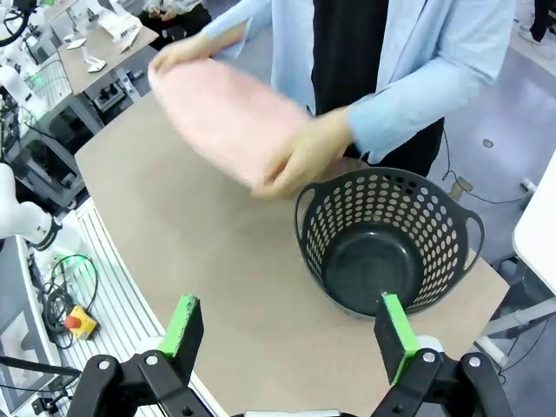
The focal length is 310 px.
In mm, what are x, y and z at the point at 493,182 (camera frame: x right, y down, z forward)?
(1284, -193, 1577)

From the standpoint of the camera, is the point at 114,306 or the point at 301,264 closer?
the point at 301,264

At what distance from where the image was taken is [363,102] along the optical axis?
1.463 ft

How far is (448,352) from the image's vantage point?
506mm

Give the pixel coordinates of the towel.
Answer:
(228, 117)

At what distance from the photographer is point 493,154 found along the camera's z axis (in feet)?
5.46

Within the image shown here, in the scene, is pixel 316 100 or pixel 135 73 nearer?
pixel 316 100

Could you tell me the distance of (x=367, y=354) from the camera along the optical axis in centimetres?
53.4

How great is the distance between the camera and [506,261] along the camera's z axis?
125.7cm

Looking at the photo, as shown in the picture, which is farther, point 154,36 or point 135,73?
point 135,73

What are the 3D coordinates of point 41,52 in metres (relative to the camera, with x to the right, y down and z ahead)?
(-2.857, -1.941, 2.583)

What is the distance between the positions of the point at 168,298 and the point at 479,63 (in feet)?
2.48

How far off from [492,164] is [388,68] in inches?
63.73

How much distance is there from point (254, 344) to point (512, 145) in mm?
2073

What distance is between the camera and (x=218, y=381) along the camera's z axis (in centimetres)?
55.0

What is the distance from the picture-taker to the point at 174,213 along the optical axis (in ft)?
2.44

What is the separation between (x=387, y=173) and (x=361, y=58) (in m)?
0.24

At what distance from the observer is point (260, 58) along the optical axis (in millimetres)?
2375
